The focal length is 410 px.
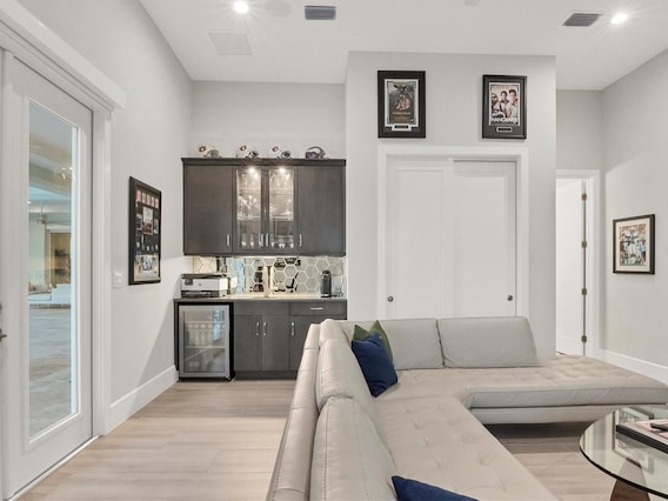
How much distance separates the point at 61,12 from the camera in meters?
2.54

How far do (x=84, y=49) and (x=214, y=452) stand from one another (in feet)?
9.42

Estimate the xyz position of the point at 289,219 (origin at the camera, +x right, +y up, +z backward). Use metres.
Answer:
(-0.52, 0.37, -4.88)

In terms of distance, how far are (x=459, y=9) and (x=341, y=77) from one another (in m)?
1.65

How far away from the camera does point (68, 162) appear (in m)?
2.85

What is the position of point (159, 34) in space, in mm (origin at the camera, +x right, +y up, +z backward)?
(-1692, 2090, -4010)

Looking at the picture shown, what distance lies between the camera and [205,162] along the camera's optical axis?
485cm

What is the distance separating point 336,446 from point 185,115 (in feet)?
15.3

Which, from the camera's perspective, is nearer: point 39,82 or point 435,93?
point 39,82

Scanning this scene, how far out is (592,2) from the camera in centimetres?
358

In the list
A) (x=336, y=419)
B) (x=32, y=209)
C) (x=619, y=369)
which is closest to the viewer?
(x=336, y=419)

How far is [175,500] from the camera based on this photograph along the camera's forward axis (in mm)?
2261

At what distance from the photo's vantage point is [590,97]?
212 inches

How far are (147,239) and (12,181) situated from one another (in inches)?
60.3

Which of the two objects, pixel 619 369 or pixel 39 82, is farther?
pixel 619 369

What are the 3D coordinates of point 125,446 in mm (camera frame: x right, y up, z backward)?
(-1469, -1378, -2911)

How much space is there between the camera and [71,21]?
104 inches

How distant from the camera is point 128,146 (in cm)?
344

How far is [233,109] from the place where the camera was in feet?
16.9

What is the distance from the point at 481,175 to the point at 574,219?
2.11m

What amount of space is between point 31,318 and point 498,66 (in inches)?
185

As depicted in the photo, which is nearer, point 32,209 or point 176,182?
point 32,209

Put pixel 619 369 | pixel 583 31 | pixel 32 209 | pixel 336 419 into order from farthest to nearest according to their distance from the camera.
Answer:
1. pixel 583 31
2. pixel 619 369
3. pixel 32 209
4. pixel 336 419
